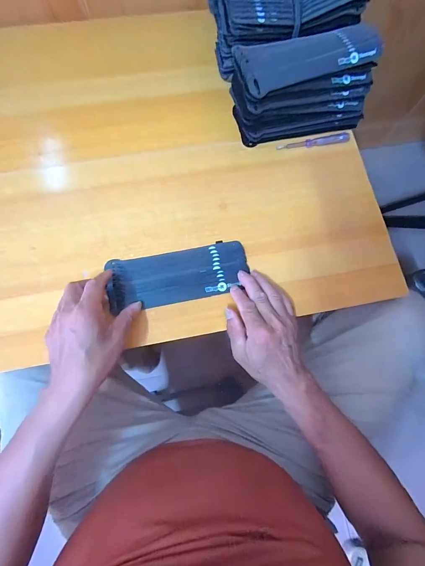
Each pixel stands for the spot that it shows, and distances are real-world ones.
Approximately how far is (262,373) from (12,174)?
475 mm

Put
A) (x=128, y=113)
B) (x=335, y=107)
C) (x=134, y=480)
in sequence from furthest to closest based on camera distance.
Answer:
(x=128, y=113) > (x=335, y=107) > (x=134, y=480)

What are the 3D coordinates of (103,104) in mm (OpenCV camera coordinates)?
(-192, -314, 476)

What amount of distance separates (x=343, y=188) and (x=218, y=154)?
0.20 m

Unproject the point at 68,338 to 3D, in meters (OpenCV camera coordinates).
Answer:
(-0.157, 0.060, 0.296)

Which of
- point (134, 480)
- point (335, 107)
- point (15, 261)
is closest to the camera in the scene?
point (134, 480)

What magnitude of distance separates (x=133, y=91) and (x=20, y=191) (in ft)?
0.85

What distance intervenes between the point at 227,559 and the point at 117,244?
0.38 m

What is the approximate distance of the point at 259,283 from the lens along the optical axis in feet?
1.23

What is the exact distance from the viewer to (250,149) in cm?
44.8

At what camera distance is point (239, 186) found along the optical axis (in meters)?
0.43

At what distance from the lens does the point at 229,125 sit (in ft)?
1.63

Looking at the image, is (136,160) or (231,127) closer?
(136,160)

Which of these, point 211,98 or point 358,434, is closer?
point 358,434

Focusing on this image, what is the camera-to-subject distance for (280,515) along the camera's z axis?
10.69 inches

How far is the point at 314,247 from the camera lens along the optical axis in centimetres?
39.8

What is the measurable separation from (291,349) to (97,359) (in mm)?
233

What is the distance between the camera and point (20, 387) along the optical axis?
379 millimetres

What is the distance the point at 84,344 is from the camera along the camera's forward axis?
293mm

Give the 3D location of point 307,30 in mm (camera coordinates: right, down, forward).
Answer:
(140, -374, 401)

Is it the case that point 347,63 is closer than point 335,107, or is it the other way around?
point 347,63

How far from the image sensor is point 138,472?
330 mm

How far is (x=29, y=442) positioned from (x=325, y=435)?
1.088 ft
